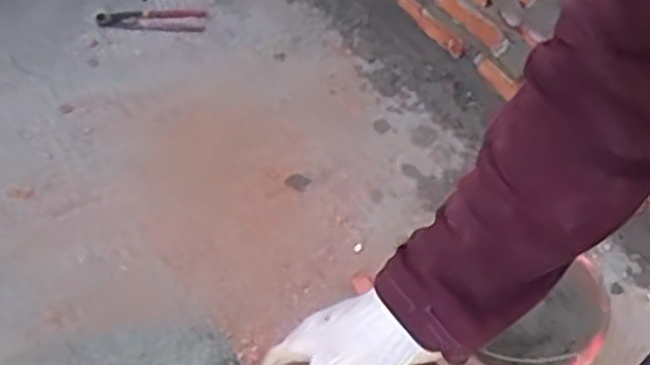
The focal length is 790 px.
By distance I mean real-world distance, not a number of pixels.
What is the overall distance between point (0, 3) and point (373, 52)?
77.9 cm

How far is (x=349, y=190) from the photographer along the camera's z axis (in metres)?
1.443

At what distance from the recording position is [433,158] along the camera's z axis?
1.481m

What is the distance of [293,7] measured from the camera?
1.743m

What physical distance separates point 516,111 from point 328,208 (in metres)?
0.980

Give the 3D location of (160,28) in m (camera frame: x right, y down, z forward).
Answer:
(-0.339, -0.319, 1.656)

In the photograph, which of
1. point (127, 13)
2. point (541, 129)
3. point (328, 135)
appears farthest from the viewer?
point (127, 13)

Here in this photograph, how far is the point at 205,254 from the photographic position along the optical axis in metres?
1.368

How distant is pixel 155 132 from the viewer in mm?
1515

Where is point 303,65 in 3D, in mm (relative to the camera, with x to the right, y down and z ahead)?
(-42, -236, 1604)

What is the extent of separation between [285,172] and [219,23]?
0.410m

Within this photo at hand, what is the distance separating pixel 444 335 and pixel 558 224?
101 mm

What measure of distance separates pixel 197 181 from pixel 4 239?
1.095 feet

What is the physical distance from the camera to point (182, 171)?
146.0 centimetres

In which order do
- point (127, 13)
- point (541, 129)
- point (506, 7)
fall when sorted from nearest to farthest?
point (541, 129) < point (506, 7) < point (127, 13)

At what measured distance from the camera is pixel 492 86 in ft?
4.970

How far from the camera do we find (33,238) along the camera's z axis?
1.334 metres

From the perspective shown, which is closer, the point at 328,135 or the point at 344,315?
the point at 344,315

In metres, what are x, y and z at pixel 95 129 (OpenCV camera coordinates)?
(-0.431, -0.100, 1.506)

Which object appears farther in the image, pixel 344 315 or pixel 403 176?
pixel 403 176

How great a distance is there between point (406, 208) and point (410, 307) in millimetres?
952

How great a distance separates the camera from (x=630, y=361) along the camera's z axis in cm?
132.5

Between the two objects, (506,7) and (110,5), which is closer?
(506,7)
